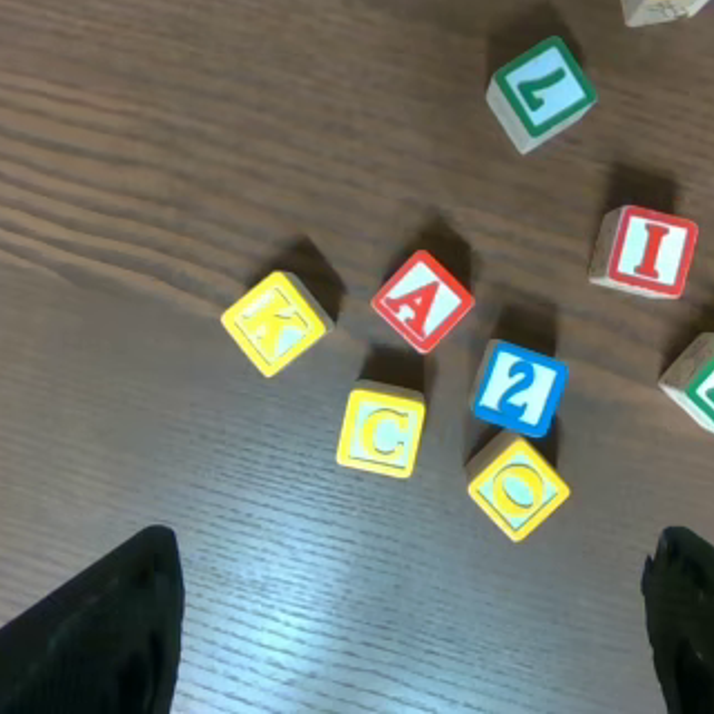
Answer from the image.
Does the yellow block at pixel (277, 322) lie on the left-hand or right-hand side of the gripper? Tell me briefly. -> The answer is left.
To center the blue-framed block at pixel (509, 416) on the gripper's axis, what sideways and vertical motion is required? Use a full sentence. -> It's 39 mm right and 85 mm down in the gripper's frame.
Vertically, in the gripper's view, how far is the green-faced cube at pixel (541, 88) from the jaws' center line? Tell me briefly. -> That's 28 mm up, gripper frame.
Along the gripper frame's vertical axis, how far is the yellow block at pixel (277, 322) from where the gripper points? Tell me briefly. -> Shift 53 mm down.
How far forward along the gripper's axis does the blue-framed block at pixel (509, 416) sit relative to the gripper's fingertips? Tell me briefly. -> 160 mm forward.
